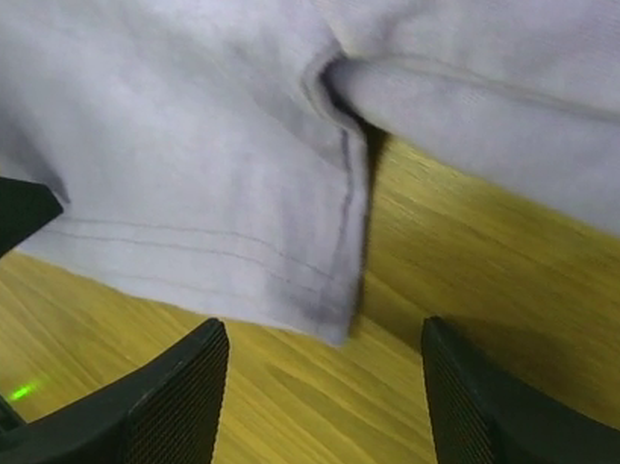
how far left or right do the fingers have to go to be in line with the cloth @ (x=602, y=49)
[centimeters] right 4.7 cm
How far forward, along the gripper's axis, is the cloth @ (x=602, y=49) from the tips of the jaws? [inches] 0.2 in
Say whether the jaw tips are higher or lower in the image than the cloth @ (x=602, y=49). lower
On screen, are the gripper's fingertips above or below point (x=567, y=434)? above
